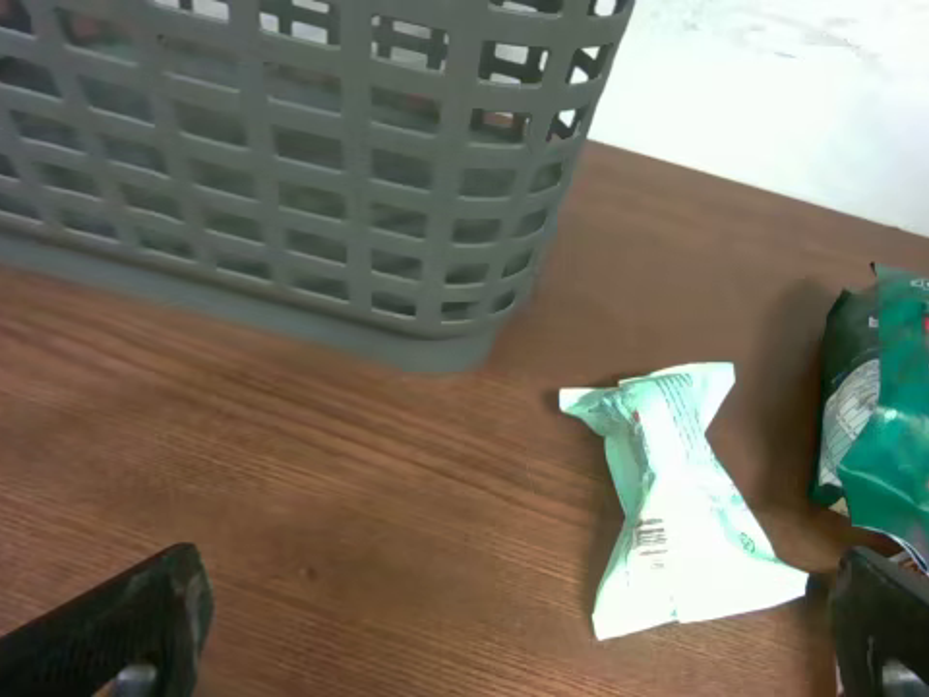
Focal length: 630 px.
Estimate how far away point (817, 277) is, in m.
0.483
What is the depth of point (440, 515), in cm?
26.8
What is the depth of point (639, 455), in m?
0.263
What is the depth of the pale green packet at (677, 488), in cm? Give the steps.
Actual size ≈ 10.3 cm
Edge pixels: (657, 373), (702, 621)
Apparent size = √((702 - 657)² + (621 - 373)²) = 252 px
Depth = focal length · actual size / apparent size = 630 · 10.3 / 252 = 25.8 cm
